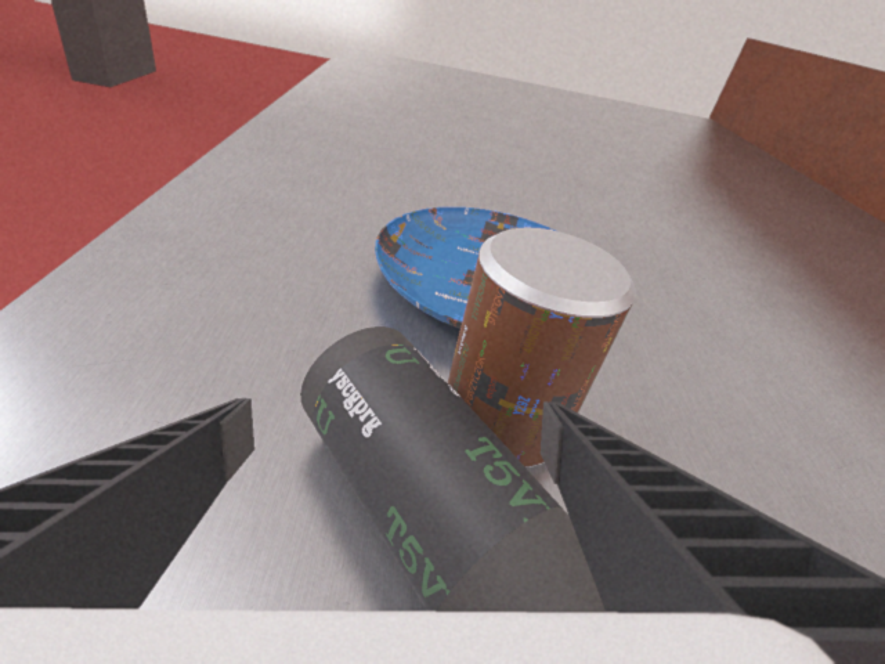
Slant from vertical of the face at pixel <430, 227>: 60°
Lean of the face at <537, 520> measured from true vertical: 82°
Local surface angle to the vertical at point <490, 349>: 0°
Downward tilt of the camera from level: 37°
